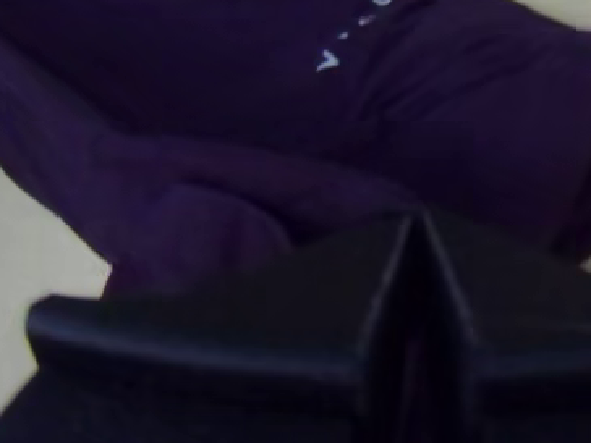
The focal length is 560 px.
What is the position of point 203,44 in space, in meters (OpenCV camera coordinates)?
(-0.050, -0.089, 0.279)

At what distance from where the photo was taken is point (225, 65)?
0.896 ft

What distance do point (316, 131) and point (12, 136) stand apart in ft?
0.61

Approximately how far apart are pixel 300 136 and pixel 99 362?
8.16 inches

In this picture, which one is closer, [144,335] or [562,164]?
[144,335]

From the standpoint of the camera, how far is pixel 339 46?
246 millimetres

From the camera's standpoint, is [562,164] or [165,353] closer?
[165,353]

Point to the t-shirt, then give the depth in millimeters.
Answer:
(162,15), 287 millimeters

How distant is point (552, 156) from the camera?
170 mm

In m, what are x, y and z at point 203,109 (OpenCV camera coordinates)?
(-0.047, -0.054, 0.275)

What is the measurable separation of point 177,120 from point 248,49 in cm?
5.2

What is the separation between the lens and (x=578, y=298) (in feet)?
0.17

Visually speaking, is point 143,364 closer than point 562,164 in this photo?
Yes

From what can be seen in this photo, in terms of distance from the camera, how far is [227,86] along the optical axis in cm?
27.1

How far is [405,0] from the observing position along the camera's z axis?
0.24 m

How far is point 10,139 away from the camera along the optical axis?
0.977 ft

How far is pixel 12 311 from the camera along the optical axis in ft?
1.09
